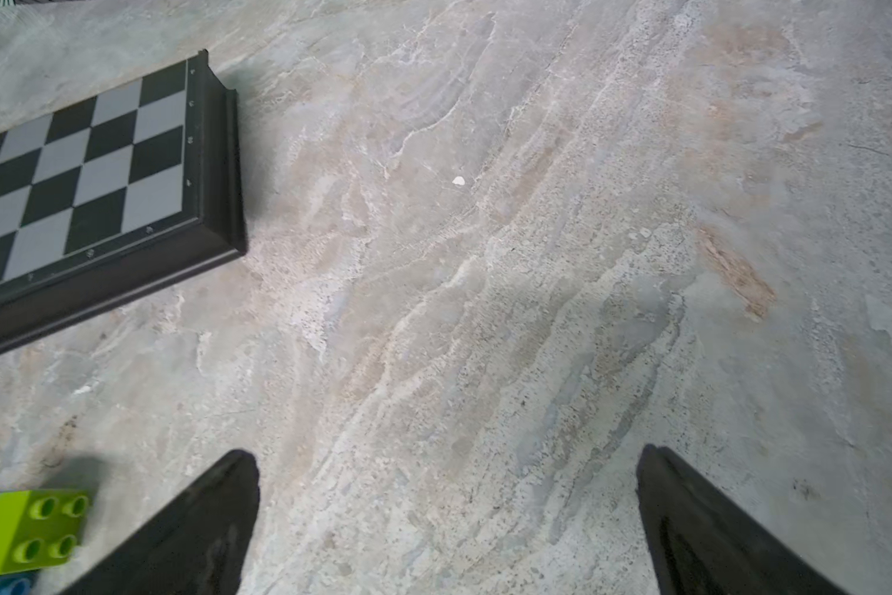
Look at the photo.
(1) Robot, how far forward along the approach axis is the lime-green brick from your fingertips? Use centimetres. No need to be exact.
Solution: roughly 5 centimeters
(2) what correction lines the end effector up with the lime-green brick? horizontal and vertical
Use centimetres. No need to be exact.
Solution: 20 centimeters to the left, 11 centimeters down
